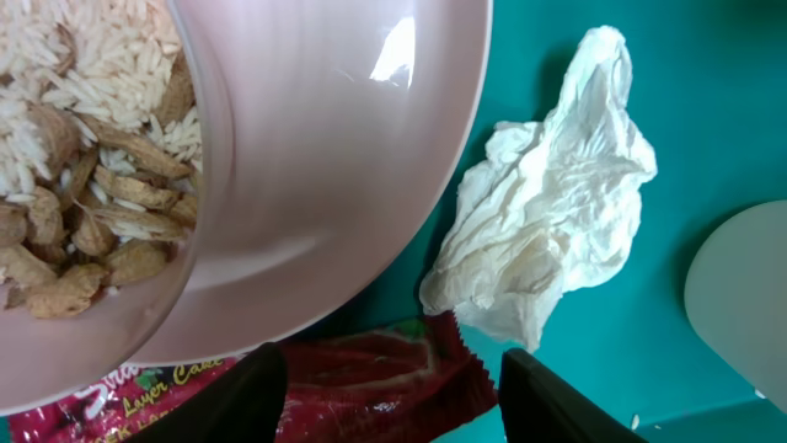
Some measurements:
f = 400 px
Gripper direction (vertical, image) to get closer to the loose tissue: up.
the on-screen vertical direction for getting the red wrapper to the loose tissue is up
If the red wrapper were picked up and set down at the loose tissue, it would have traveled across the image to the right.
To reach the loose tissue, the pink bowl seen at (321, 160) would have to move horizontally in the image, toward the right.
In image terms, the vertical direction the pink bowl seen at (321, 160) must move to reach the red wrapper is down.
